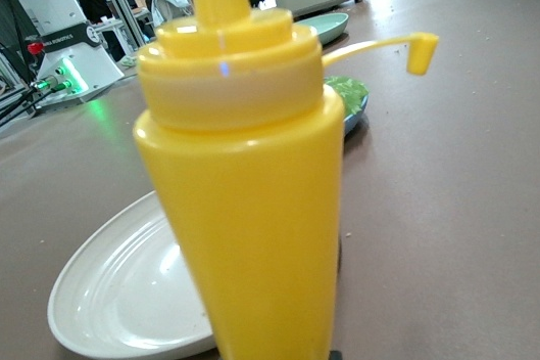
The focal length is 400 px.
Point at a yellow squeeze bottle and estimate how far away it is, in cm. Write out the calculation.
Pixel: (251, 249)
Edge pixels: (170, 224), (338, 230)
Size in the image = √((338 - 170)² + (230 - 224)²) = 168 px
Actual size ≈ 3.6 cm
Distance from the camera = focal length · actual size / size in the image = 400 · 3.6 / 168 = 8.6 cm
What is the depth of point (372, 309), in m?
0.208
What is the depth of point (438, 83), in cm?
43.4
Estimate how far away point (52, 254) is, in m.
0.359
